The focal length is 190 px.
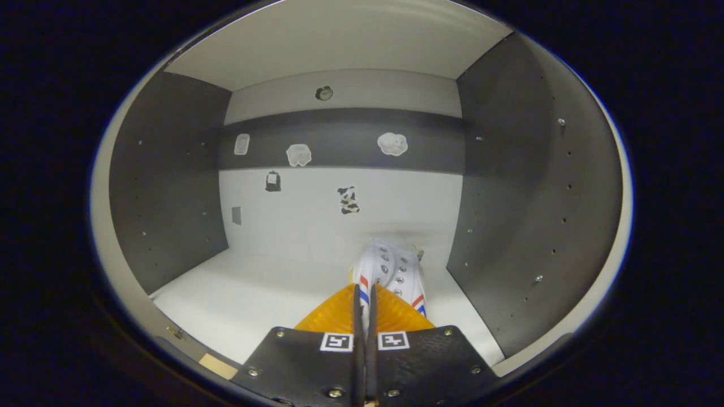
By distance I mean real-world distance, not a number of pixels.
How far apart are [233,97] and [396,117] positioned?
35.1 cm

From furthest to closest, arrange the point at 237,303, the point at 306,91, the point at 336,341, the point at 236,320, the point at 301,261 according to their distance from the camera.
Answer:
the point at 301,261 → the point at 306,91 → the point at 237,303 → the point at 236,320 → the point at 336,341

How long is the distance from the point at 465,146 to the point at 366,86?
22.1cm

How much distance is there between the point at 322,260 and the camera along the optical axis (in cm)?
35.0

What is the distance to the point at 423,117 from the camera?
27.5cm

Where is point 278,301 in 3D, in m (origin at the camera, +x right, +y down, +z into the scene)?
(-0.128, 0.160, 0.217)

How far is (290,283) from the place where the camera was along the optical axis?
0.273 m

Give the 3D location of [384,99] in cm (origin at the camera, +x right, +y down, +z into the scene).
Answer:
(3.8, -22.1, 27.1)

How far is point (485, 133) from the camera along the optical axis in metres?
0.201

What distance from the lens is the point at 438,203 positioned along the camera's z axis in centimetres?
31.0

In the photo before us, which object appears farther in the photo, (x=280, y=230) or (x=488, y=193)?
(x=280, y=230)

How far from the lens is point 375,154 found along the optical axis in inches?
11.67

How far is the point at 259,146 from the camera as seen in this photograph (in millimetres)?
292

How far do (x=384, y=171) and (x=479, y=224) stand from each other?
0.184 metres

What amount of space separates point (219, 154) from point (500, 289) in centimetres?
55.5

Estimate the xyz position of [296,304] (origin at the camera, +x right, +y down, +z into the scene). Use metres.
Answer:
(-0.099, 0.162, 0.219)

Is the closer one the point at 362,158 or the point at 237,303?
the point at 237,303

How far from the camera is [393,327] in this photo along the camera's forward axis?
7.9 cm

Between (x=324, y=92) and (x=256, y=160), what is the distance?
19.7 centimetres

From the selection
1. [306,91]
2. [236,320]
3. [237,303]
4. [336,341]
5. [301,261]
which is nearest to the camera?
[336,341]

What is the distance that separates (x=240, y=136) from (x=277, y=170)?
0.414 ft

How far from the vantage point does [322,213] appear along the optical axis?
32.6 centimetres

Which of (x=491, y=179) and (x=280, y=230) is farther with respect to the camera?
(x=280, y=230)
